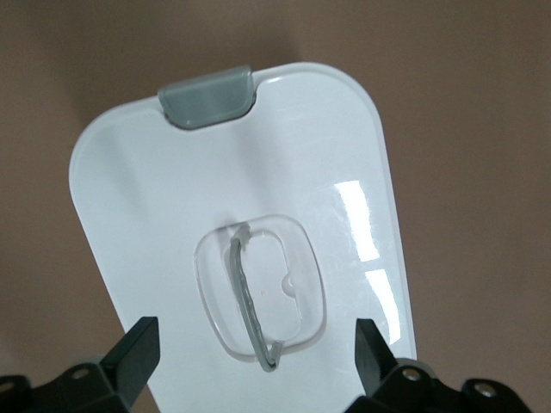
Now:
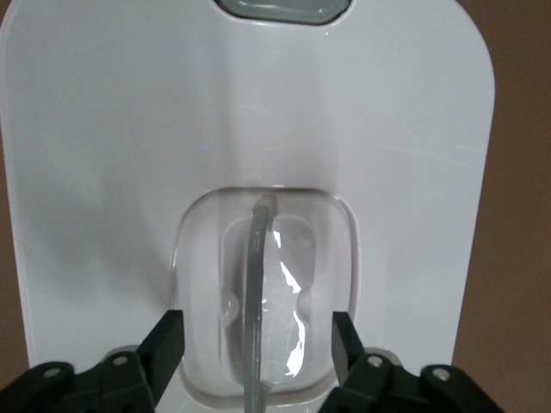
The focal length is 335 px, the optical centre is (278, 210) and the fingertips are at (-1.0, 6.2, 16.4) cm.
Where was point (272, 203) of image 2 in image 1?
[244, 235]
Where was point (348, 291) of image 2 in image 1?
[316, 272]
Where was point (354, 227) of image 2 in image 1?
[306, 233]
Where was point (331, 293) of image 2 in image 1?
[305, 276]
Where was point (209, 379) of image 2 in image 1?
[242, 346]
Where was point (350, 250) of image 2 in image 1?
[310, 247]
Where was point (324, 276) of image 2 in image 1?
[296, 266]
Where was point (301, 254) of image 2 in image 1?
[276, 256]
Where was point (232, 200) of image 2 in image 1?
[223, 234]
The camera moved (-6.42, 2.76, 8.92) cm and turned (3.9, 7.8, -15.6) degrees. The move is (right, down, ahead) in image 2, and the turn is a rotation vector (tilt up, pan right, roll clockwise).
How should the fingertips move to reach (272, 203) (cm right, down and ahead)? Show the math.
Same point in image 1: (244, 235)
Lens distortion: small
With the camera's turn undone = (244, 235) rotated by (-3.9, -7.8, 15.6) degrees = (188, 242)
Disparity in x = 188 - 272 = -84 px
Pixels from centre = 188 - 278 = -90 px
Depth = (focal length × move right - pixels from centre × move ahead) / disparity = (335 × (-6.42) - (-90) × 8.92) / (-84) = (-2150.7 - (-802.8)) / (-84) = -1347.9 / (-84) = 16.0 cm
Right of the camera = (x - centre x) × depth / focal length = (272 - 278) × 16.0 / 335 = -0.3 cm
Down from the camera = (y - centre y) × depth / focal length = (203 - 210) × 16.0 / 335 = -0.3 cm
From the fingertips = (right, down, depth) - fingertips = (-0.3, -0.3, 16.0) - (-1.0, 6.2, 16.4) = (0.7, -6.5, -0.4) cm
If I closed now, would that point be between the fingertips? no
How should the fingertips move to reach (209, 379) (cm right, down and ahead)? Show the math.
Same point in image 1: (242, 346)
Lens distortion: small
With the camera's turn undone = (242, 346) rotated by (-3.9, -7.8, 15.6) degrees = (152, 356)
Disparity in x = 152 - 209 = -57 px
Pixels from centre = 152 - 278 = -126 px
Depth = (focal length × move right - pixels from centre × move ahead) / disparity = (335 × (-6.42) - (-126) × 8.92) / (-57) = (-2150.7 - (-1123.92)) / (-57) = -1026.78 / (-57) = 18.0 cm
Right of the camera ≈ -3.7 cm
Down from the camera ≈ 9.2 cm
From the fingertips = (right, down, depth) - fingertips = (-3.7, 9.2, 18.0) - (-1.0, 6.2, 16.4) = (-2.7, 3.0, 1.6) cm
If I closed now, would that point be between the fingertips? no
